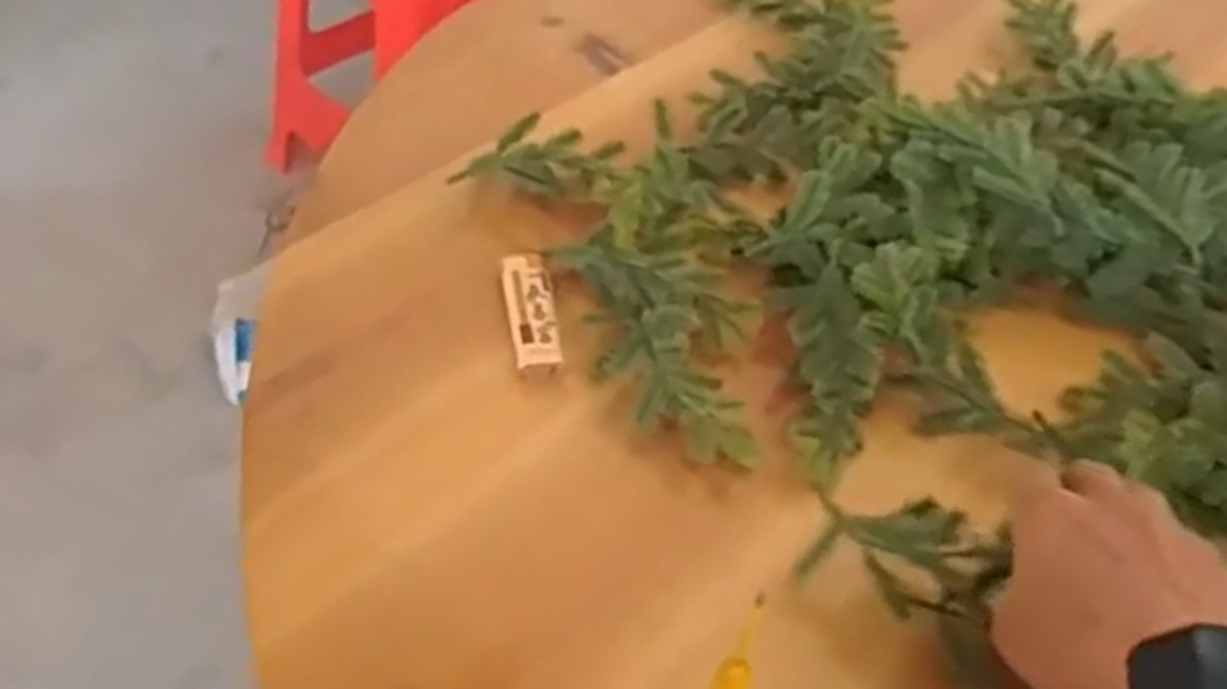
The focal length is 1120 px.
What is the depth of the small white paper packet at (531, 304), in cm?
55.4
